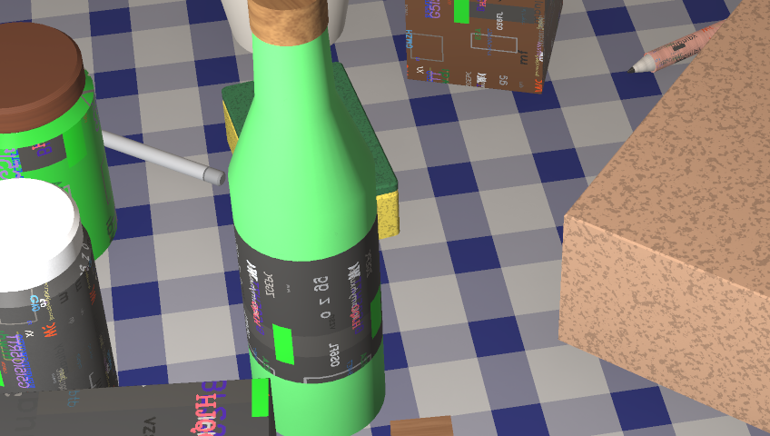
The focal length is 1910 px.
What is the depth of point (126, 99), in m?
1.025
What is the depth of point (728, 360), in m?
0.830
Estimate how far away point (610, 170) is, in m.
0.852
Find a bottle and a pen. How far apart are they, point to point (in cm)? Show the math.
Bottle: pixel (307, 231), depth ≈ 75.8 cm
Pen: pixel (163, 158), depth ≈ 97.9 cm
Offset in the image plane ≈ 9.0 cm
Depth offset = 97.9 - 75.8 = 22.1 cm
Distance = sqrt(offset in the image plane^2 + depth offset^2) = sqrt(9.0^2 + 22.1^2) = 23.9 cm
